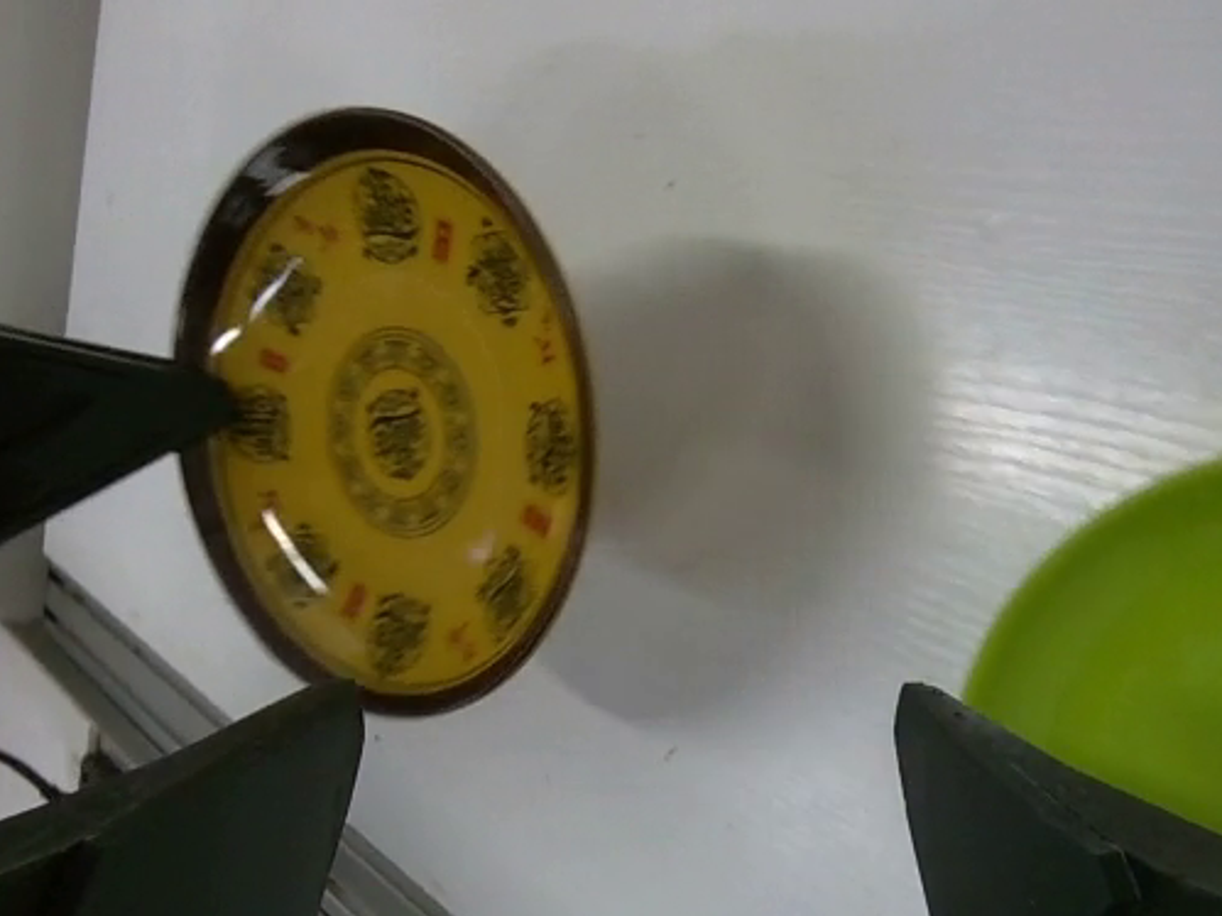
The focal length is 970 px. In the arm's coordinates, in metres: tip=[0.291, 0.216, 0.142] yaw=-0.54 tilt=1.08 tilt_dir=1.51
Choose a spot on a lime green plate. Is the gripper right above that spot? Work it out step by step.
Lime green plate: at (1213, 650)
Spot straight below the gripper: (960, 668)
Offset right in the picture ≈ 0.058 m
Offset up in the picture ≈ 0.007 m
Picture right, in the arm's axes = (cos(yaw), sin(yaw)) = (cos(-0.54), sin(-0.54)) = (0.858, -0.514)
Picture up, in the arm's axes = (-sin(yaw), cos(yaw)) = (0.514, 0.858)
Move = offset right × picture right + offset up × picture up = 0.058 × (0.858, -0.514) + 0.007 × (0.514, 0.858) = (0.053, -0.024) m
New position = tip + move = (0.291, 0.216) + (0.053, -0.024) = (0.344, 0.192) m
Distance to move = √(0.053² + (-0.024)²) = 0.058 m
Lined up (within 0.02 m)? 0.058 ≥ 0.02, so no
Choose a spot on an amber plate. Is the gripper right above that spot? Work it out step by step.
Amber plate: at (390, 500)
Spot straight below the gripper: (960, 668)
Offset right in the picture ≈ -0.125 m
Offset up in the picture ≈ 0.044 m
Picture right, in the arm's axes = (cos(yaw), sin(yaw)) = (cos(-0.54), sin(-0.54)) = (0.858, -0.514)
Picture up, in the arm's axes = (-sin(yaw), cos(yaw)) = (0.514, 0.858)
Move = offset right × picture right + offset up × picture up = -0.125 × (0.858, -0.514) + 0.044 × (0.514, 0.858) = (-0.085, 0.102) m
New position = tip + move = (0.291, 0.216) + (-0.085, 0.102) = (0.206, 0.318) m
Distance to move = √((-0.085)² + 0.102²) = 0.133 m
Lined up (within 0.02 m)? 0.133 ≥ 0.02, so no
